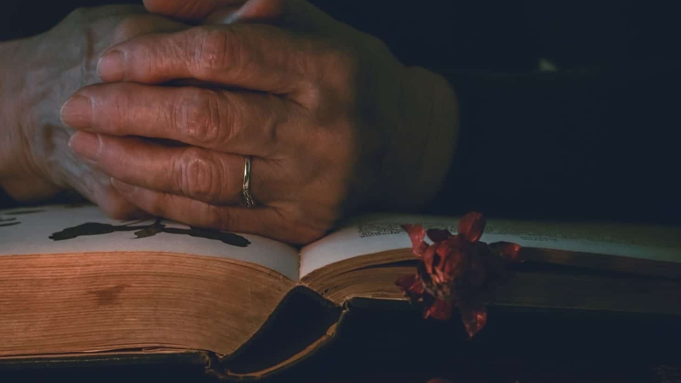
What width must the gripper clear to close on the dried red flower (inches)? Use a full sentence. A grasp on the dried red flower requires a jaw opening of about 1.7 inches.
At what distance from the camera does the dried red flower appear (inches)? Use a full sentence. Seen from the camera, the dried red flower lies at a depth of 14.2 inches.
